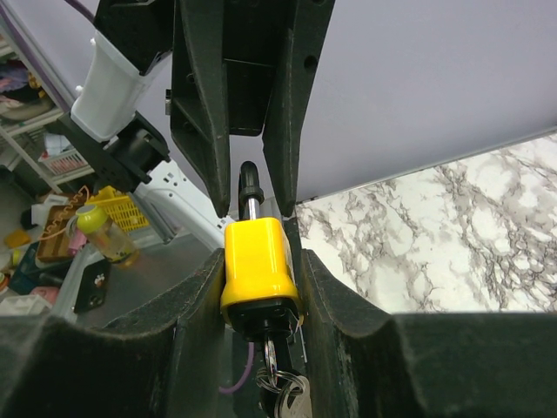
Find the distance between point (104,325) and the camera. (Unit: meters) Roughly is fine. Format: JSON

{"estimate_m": 0.73}

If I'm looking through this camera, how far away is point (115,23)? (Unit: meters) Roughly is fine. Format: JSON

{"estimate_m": 0.28}

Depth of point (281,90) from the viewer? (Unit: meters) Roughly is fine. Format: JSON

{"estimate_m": 0.19}

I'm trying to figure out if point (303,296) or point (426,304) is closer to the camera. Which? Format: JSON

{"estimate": "point (303,296)"}

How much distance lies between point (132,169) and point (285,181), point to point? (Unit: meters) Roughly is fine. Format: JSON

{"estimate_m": 0.36}

